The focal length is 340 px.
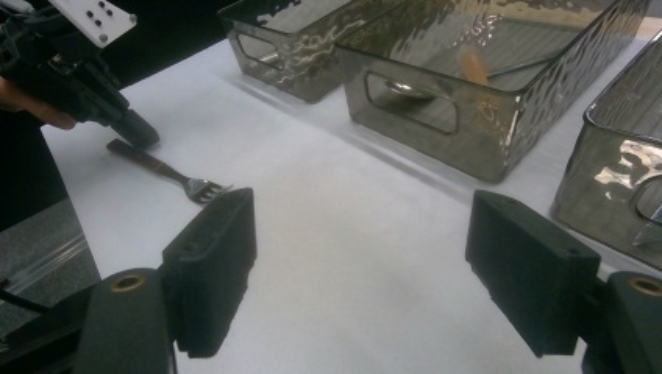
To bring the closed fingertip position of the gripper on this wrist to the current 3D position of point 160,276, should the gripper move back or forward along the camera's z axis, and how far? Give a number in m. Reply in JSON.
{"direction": "back", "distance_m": 0.047}

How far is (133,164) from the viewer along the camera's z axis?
1.134 feet

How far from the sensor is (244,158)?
0.32 metres

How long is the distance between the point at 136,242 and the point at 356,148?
19.7 cm

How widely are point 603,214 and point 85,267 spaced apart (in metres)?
1.38

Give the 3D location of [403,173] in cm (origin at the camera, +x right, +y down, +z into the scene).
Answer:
(5.7, -1.1, 26.7)

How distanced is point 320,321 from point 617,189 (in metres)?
0.17

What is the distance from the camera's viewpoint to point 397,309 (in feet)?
0.64

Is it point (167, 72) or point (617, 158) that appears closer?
point (617, 158)

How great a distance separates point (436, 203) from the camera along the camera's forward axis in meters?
0.24

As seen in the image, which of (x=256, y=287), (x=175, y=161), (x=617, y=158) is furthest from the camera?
(x=175, y=161)

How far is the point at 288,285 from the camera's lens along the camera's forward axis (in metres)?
0.22

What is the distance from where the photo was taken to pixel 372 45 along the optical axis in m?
0.30

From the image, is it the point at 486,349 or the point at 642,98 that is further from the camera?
the point at 642,98

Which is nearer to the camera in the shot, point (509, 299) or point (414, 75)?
point (509, 299)

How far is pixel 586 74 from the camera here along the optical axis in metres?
0.26

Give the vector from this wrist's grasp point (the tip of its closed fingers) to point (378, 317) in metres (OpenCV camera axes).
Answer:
(0.019, 0.068, 0.081)

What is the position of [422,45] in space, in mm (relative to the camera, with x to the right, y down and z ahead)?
(96, -149, 355)

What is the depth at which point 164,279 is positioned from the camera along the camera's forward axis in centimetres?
6.6

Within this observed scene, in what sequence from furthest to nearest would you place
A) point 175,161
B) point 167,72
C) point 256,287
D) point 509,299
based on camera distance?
1. point 167,72
2. point 175,161
3. point 256,287
4. point 509,299

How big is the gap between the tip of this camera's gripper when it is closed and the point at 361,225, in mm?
131

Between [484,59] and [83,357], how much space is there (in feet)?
1.29

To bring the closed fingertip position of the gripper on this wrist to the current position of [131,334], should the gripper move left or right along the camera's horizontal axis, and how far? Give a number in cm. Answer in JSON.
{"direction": "left", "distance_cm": 3.9}

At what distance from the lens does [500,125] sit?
0.21 meters

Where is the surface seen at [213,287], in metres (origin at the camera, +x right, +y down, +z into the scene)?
(-0.024, 0.020, 0.069)

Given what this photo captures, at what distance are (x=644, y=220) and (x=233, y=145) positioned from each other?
309 millimetres

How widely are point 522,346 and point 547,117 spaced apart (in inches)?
6.38
